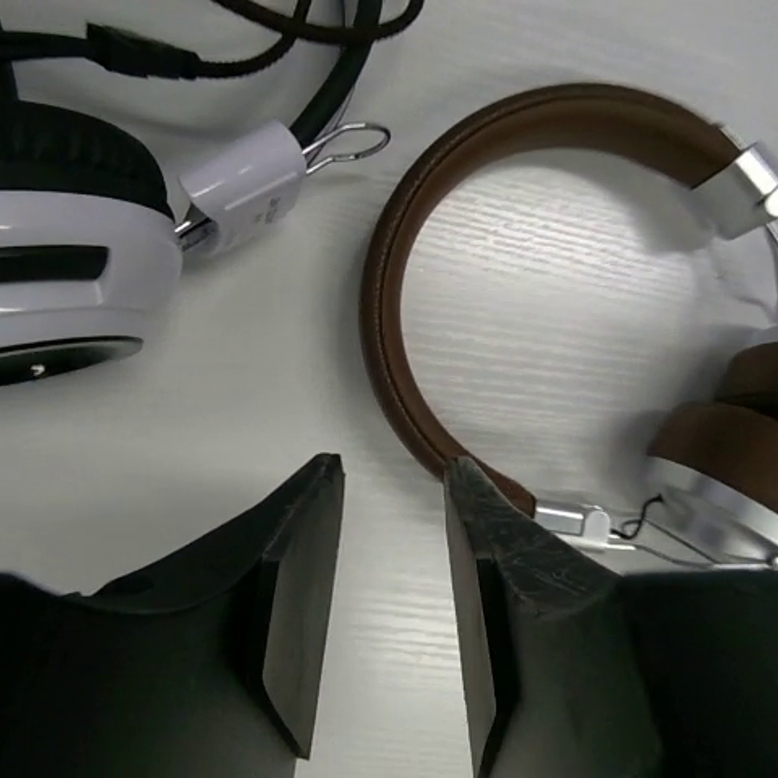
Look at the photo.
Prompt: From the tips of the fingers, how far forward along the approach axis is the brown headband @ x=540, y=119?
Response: 12.1 cm.

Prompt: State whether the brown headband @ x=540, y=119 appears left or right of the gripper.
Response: Going by the photo, right.

